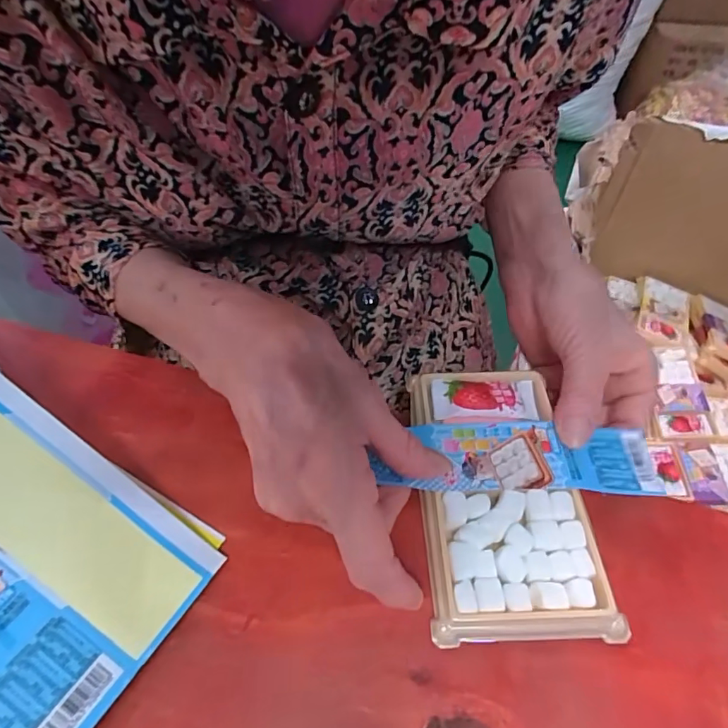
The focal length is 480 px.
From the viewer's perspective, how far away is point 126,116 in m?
0.21

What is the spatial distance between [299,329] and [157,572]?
4.79 inches

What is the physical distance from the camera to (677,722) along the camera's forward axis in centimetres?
18.4

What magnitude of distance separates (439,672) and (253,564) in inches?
3.58

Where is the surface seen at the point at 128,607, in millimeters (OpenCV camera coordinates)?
(-97, 100, 195)

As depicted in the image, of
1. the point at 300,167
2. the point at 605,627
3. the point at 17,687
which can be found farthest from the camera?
the point at 300,167

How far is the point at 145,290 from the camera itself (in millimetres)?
258

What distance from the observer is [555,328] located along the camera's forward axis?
260 mm

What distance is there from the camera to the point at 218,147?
8.98 inches

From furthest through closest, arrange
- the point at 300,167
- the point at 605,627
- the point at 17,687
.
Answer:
the point at 300,167
the point at 605,627
the point at 17,687

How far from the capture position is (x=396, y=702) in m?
0.19

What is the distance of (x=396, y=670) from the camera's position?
194 mm

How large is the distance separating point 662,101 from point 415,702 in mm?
1930

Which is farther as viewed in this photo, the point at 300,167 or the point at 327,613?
the point at 300,167

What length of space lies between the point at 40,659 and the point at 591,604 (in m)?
0.22

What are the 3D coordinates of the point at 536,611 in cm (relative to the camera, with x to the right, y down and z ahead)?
(7.1, 10.3, 19.8)

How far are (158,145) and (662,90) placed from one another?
1.88 metres

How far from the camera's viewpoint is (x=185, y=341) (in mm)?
240

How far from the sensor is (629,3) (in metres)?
0.24

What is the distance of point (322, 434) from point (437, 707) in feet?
0.39

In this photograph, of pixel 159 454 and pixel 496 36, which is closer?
pixel 496 36

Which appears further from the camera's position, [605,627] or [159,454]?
[159,454]

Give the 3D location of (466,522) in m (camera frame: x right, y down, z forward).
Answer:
(0.047, 0.073, 0.219)
